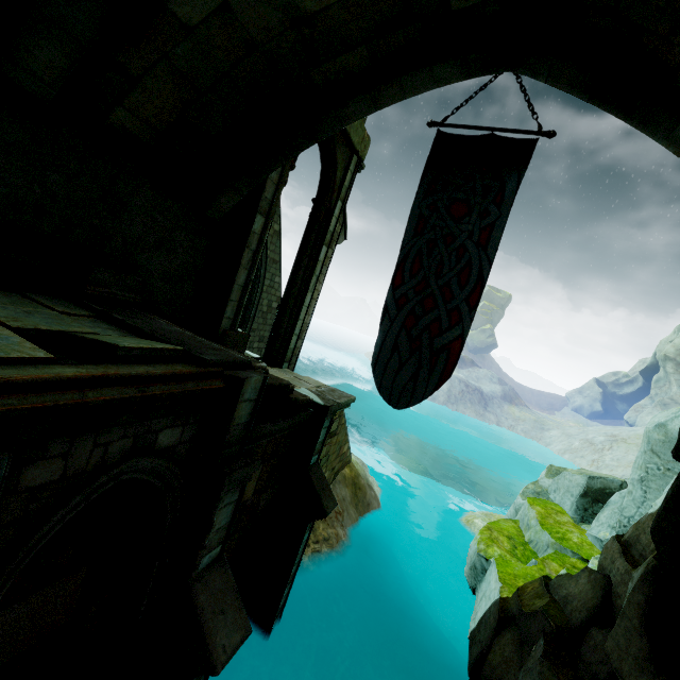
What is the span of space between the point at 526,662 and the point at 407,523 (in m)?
9.88

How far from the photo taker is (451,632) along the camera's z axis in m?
10.1

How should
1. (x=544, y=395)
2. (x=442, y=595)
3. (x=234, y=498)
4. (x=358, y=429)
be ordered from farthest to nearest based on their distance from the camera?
(x=544, y=395)
(x=358, y=429)
(x=442, y=595)
(x=234, y=498)

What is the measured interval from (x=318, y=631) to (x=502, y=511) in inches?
649

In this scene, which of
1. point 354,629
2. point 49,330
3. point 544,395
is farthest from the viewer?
point 544,395

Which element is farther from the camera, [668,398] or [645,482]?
[668,398]

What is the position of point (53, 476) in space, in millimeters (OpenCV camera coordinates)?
(-2179, 1039, 2588)

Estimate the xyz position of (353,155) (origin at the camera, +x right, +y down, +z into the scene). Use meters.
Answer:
(0.40, -5.61, 10.34)

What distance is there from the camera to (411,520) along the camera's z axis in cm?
1554

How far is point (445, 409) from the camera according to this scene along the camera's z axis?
48312 mm

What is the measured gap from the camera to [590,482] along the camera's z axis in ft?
39.0

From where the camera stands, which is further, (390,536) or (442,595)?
(390,536)

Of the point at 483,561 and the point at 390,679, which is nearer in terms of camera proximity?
the point at 390,679

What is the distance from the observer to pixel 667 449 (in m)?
8.95

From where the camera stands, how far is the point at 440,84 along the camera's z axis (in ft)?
18.3

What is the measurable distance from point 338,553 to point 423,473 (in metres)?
28.2

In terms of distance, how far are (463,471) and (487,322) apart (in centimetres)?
4942

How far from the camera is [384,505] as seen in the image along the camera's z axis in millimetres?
15477

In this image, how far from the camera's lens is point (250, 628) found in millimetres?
4617

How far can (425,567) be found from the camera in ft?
41.5

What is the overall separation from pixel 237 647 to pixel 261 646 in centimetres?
442

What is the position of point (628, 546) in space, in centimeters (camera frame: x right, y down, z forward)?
(498, 357, 588)

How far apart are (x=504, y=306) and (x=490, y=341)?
11.3 m
